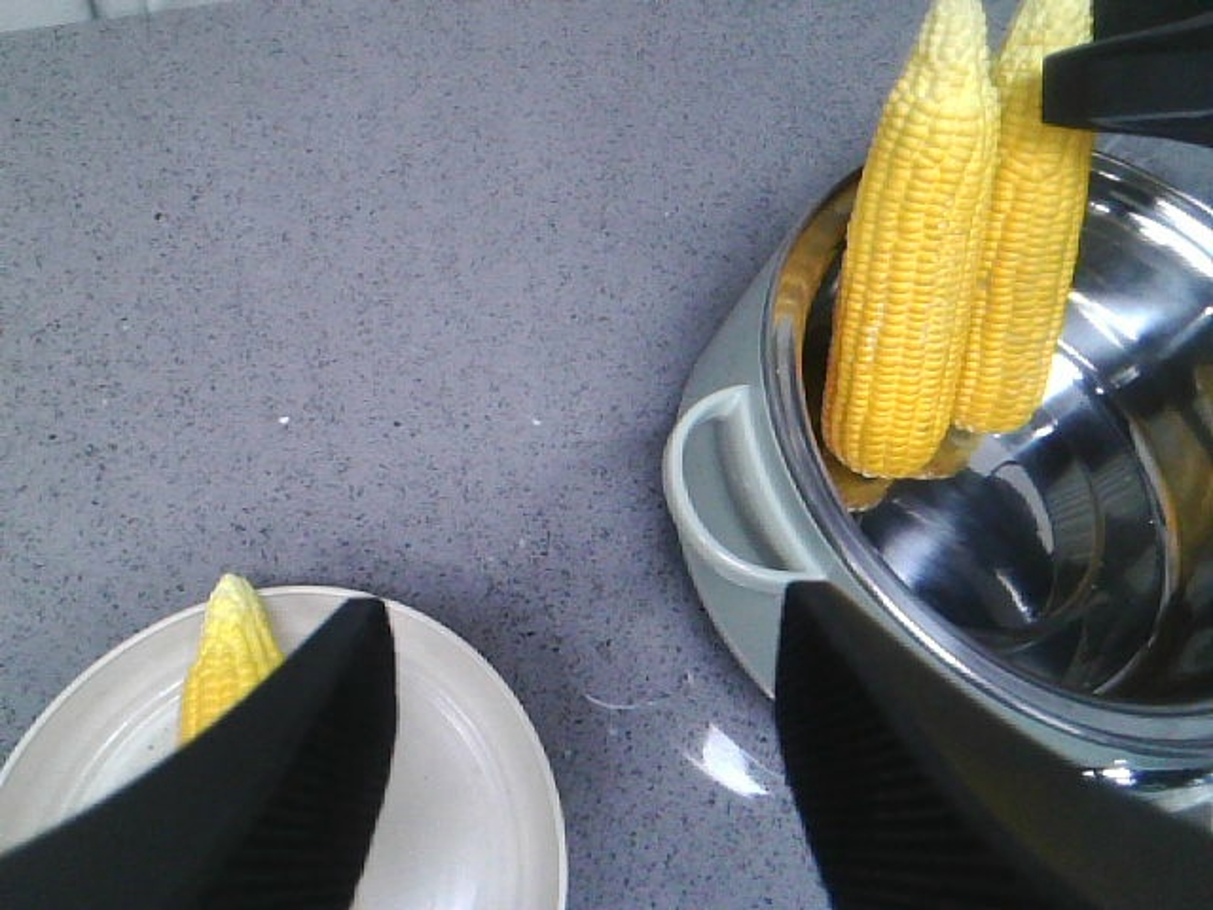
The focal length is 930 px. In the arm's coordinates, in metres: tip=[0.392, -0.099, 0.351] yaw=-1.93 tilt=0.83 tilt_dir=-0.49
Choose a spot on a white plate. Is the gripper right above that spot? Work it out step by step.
White plate: at (469, 835)
Going straight down, the gripper lands at: (464, 794)
Error right in the picture ≈ 0.003 m
Error up in the picture ≈ -0.013 m
Picture right, in the arm's axes = (cos(yaw), sin(yaw)) = (cos(-1.93), sin(-1.93)) = (-0.352, -0.936)
Picture up, in the arm's axes = (-sin(yaw), cos(yaw)) = (0.936, -0.352)
Move = error right * picture right + error up * picture up = 0.003 * (-0.352, -0.936) + (-0.013) * (0.936, -0.352) = (-0.013, 0.002) m
Goal = tip + move = (0.392, -0.099) + (-0.013, 0.002) = (0.379, -0.097) m
Length of the move = sqrt((-0.013)^2 + 0.002^2) = 0.013 m
Lined up (within 0.02 m)? 0.013 < 0.02, so yes
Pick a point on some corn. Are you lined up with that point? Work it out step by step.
Corn: at (929, 171)
Going straight down, the gripper lands at: (464, 794)
Error right in the picture ≈ 0.129 m
Error up in the picture ≈ 0.179 m
Picture right, in the arm's axes = (cos(yaw), sin(yaw)) = (cos(-1.93), sin(-1.93)) = (-0.352, -0.936)
Picture up, in the arm's axes = (-sin(yaw), cos(yaw)) = (0.936, -0.352)
Move = error right * picture right + error up * picture up = 0.129 * (-0.352, -0.936) + 0.179 * (0.936, -0.352) = (0.122, -0.184) m
Goal = tip + move = (0.392, -0.099) + (0.122, -0.184) = (0.514, -0.283) m
Length of the move = sqrt(0.122^2 + (-0.184)^2) = 0.221 m
Lined up (within 0.02 m)? 0.221 >= 0.02, so no
